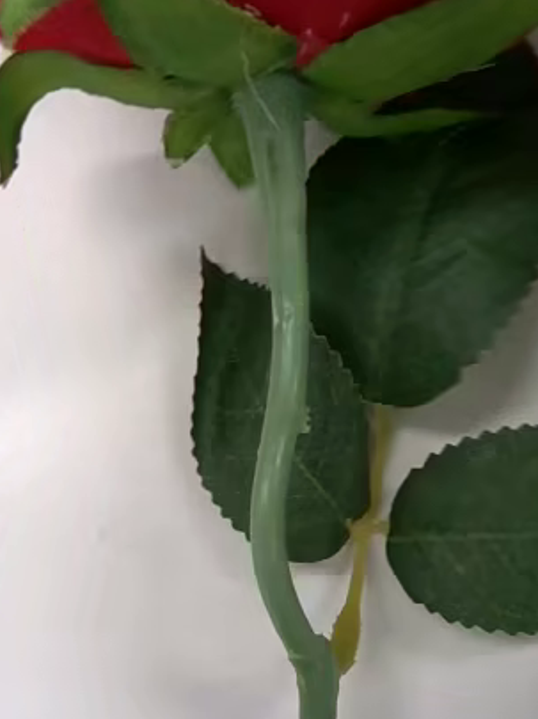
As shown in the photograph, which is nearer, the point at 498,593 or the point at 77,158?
the point at 498,593

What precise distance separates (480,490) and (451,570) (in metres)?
0.015

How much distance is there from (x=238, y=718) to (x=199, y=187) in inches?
3.84

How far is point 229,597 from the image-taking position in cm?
12.2

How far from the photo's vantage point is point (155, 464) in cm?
12.8

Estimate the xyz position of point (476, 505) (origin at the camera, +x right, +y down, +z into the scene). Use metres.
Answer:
(0.036, 0.025, 0.118)

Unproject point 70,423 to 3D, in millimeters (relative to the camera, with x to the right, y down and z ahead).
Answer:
(-37, 12, 132)

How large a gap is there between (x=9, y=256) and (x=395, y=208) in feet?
0.243

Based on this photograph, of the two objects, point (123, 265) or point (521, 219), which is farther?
point (123, 265)

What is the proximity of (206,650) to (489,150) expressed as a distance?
0.100 metres

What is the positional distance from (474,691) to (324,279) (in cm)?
7.5

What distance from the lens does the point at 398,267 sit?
0.119m

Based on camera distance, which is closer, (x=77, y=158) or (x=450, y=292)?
(x=450, y=292)

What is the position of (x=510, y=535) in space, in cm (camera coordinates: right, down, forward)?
(4.1, 3.0, 11.5)

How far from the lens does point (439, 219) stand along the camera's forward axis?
118 millimetres

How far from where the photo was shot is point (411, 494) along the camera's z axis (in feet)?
0.395

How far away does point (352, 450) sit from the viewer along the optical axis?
0.393ft

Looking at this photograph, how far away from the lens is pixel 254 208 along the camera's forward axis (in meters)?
0.135

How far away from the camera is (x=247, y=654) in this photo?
0.120 meters

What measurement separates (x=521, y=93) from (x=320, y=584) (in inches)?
3.61

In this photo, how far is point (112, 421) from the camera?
130 mm
